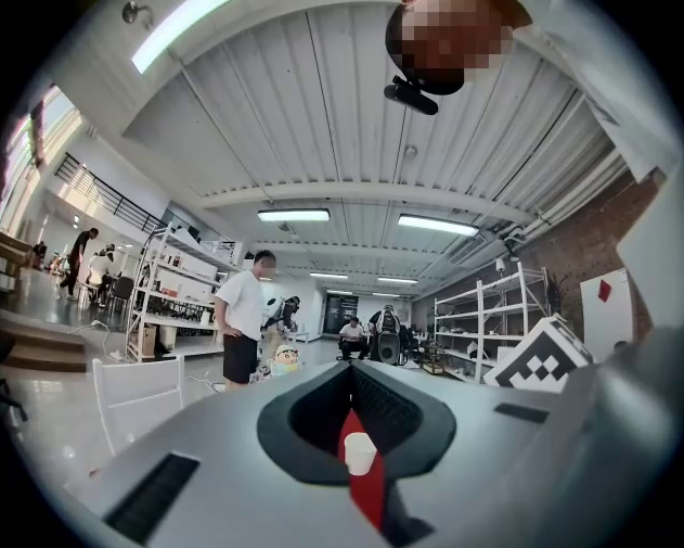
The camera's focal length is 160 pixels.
Q: Tell me the distance from the camera to the point at x=443, y=152. Round it. Spell it out.
A: one hundred thirty-seven centimetres
Q: Please report the distance between the lens and the point at x=335, y=169. Round it. Spell it out.
A: one hundred eighty-nine centimetres
Q: What's the distance from my viewpoint to the point at x=438, y=288? Round it. Spell it out.
A: four hundred seventy-seven centimetres
Q: How far do you reckon the point at x=485, y=202 is from the point at x=390, y=157? Round it. Spell it out.
A: one hundred forty-seven centimetres
Q: Please tell me the depth of the point at x=485, y=202 as seen from the camera. Round it. Spell it out.
A: one hundred seventy-three centimetres
Q: In terms of distance to the camera, which is greater: the point at x=244, y=196 or the point at x=390, y=157?
A: the point at x=244, y=196
Q: What's the straight distance from the point at x=494, y=240 over to the point at x=438, y=288? Round it. Spell it out.
A: two hundred eighty-nine centimetres
